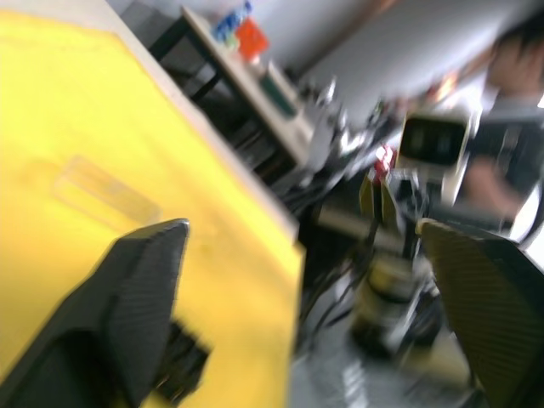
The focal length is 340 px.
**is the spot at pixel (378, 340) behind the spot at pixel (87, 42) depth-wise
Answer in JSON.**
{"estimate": false}

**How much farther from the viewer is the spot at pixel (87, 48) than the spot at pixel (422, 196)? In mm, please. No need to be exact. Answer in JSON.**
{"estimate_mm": 209}

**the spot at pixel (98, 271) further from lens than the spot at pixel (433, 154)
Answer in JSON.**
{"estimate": false}

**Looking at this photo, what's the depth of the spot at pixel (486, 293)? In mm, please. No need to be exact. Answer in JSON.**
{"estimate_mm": 70}

